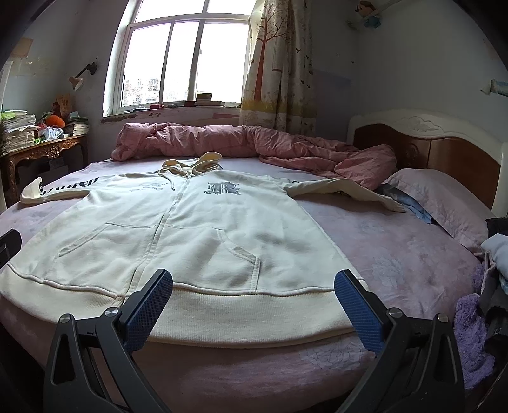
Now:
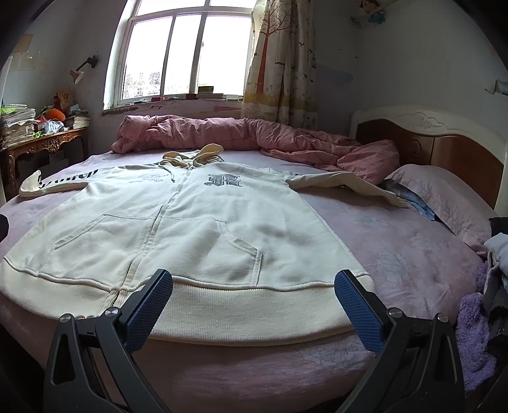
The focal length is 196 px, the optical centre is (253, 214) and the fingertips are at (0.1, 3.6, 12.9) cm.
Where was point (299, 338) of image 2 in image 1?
[297, 340]
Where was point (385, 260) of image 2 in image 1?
[381, 265]
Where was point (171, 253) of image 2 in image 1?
[174, 260]
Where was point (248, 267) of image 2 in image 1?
[247, 273]
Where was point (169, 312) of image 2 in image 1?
[173, 316]
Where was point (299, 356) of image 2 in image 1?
[298, 357]
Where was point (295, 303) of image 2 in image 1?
[295, 307]
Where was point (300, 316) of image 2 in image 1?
[300, 319]
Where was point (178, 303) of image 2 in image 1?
[181, 308]
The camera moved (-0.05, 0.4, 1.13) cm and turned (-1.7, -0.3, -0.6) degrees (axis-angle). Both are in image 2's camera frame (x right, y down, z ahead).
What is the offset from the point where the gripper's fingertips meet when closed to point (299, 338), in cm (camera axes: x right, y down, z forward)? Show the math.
Match in image 1: (297, 340)
Lens distortion: too large to triangulate
Depth by eye ≈ 14.7 cm
Right of the camera ≈ 4.2 cm
Down from the camera ≈ 11.2 cm
Offset = (right, down, depth) - fingertips = (4.2, 11.2, 14.7) - (0.1, 3.6, 12.9) = (4.1, 7.6, 1.8) cm
Between the fingers? no
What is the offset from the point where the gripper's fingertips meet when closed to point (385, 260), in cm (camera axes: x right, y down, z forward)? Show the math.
Match in image 1: (381, 265)
Lens distortion: too large to triangulate
Depth by eye ≈ 25.9 cm
Right of the camera ≈ 21.5 cm
Down from the camera ≈ 7.6 cm
Offset = (right, down, depth) - fingertips = (21.5, 7.6, 25.9) - (0.1, 3.6, 12.9) = (21.4, 4.0, 13.0) cm
Between the fingers? no
